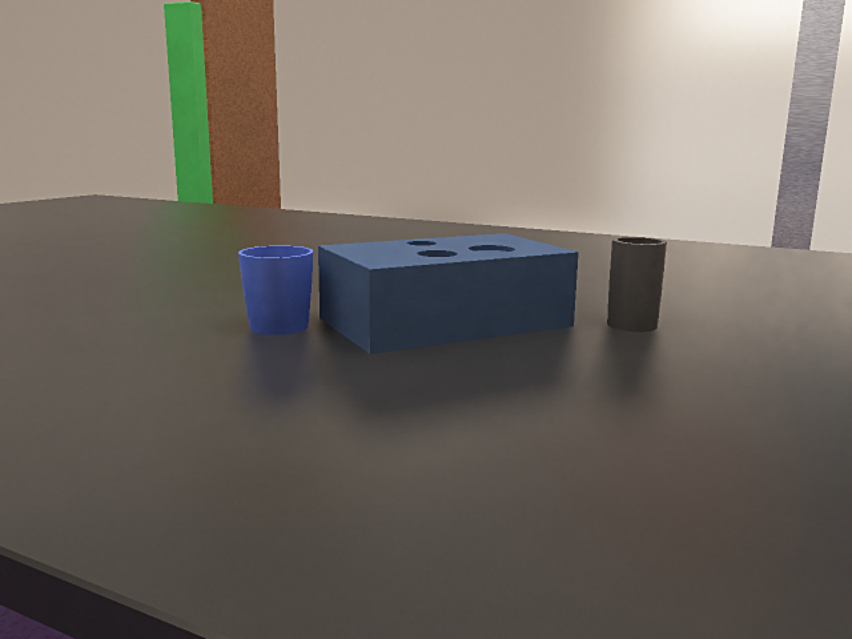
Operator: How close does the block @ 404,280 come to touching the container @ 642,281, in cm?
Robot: 3.1 cm
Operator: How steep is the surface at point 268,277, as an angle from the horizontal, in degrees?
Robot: 86 degrees
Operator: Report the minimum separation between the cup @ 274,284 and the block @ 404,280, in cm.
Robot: 1.0 cm
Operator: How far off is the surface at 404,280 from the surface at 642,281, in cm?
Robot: 20.9 cm
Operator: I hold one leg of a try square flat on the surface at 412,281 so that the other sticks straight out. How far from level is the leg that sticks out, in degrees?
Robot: 0 degrees
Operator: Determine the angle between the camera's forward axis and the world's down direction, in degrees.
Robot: 75 degrees
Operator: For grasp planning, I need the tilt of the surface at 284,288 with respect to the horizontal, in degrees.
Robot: 85 degrees
